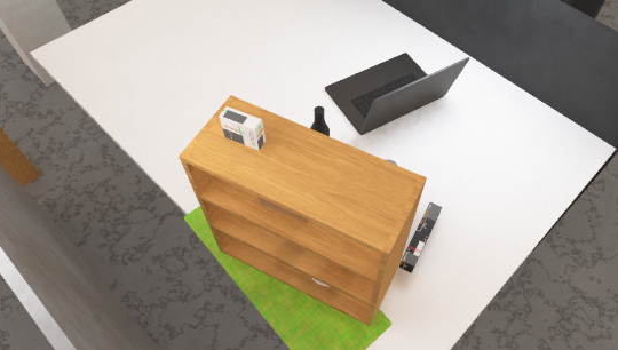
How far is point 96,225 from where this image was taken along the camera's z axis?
2.391 meters

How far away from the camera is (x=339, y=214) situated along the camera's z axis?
94.0 centimetres

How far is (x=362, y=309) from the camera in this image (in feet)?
4.235

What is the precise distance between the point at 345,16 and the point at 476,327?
141.3 cm

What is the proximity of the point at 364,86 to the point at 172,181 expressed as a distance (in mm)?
722

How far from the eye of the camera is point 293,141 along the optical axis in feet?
3.409

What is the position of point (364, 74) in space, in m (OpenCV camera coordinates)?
(0.204, -0.359, 1.762)

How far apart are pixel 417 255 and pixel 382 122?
494mm

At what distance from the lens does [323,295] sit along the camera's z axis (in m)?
1.316

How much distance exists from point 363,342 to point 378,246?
468 mm

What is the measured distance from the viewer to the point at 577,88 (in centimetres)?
154.6

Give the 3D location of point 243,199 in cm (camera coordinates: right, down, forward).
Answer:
(-14.7, 5.7, 114.0)

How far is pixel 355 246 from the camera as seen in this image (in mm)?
1065

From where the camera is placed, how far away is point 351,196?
96.1cm

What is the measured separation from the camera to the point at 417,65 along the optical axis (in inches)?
70.11

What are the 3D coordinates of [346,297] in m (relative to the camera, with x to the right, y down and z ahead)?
(0.103, 0.331, 1.310)
